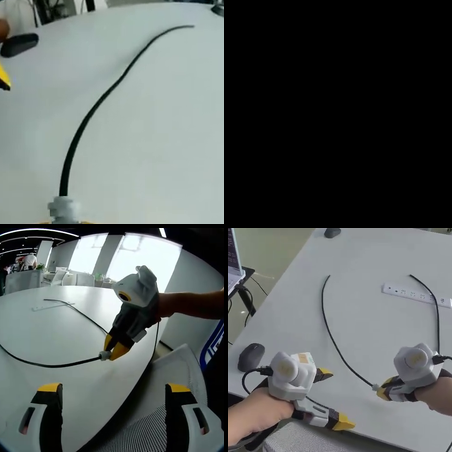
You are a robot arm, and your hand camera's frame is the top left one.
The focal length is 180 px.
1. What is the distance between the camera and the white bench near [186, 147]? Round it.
roughly 23 centimetres
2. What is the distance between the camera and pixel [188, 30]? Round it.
roughly 46 centimetres
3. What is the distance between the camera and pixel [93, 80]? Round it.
roughly 31 centimetres
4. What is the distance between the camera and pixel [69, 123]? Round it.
roughly 25 centimetres
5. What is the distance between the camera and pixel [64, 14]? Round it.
roughly 205 centimetres
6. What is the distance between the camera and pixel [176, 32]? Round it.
roughly 44 centimetres
